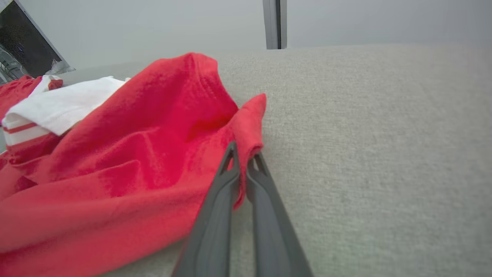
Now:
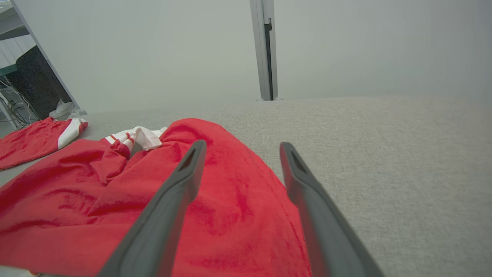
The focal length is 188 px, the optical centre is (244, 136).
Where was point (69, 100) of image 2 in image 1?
[59, 59]
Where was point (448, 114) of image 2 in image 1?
out of view
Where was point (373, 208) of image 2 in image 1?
[420, 199]
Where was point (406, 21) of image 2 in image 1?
out of view
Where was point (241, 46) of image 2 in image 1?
out of view
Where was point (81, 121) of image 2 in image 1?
[53, 79]
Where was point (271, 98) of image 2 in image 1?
[279, 50]
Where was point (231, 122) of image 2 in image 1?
[226, 75]
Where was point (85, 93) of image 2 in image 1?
[71, 49]
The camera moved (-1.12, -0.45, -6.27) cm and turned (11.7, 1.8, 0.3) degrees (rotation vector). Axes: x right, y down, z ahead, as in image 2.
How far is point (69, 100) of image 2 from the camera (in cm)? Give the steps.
Same point in image 1: (59, 59)
Lens distortion: too large to triangulate
Depth ≈ 136.2 cm
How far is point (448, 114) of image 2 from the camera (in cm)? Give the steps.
Same point in image 1: out of view, so can't triangulate
Depth ≈ 27.3 cm
